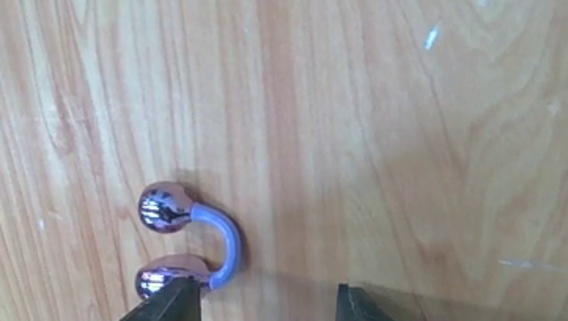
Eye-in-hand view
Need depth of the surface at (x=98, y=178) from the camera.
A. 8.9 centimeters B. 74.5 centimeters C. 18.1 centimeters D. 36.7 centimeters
C
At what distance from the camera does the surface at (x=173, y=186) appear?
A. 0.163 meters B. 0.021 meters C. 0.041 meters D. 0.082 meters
A
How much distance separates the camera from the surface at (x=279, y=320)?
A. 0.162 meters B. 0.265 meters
A
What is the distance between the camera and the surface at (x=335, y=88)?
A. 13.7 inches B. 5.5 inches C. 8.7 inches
B
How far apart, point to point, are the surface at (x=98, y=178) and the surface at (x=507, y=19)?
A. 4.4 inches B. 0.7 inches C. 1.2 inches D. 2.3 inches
A
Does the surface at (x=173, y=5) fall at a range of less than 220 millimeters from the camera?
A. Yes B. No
A
